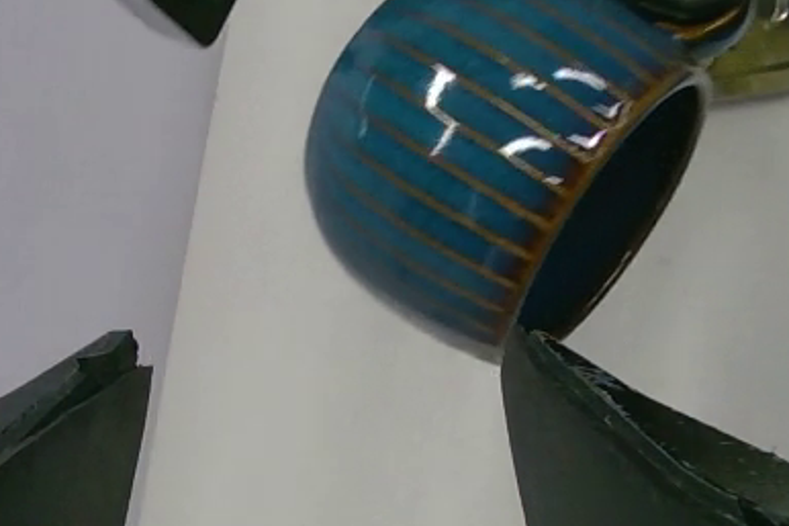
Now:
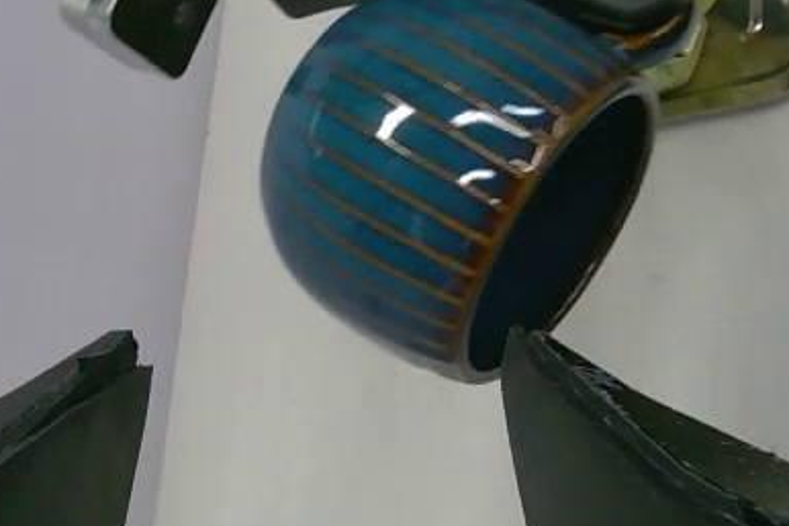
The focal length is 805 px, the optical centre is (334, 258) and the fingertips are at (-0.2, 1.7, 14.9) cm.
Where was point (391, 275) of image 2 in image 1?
[443, 255]
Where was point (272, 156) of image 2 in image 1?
[323, 130]
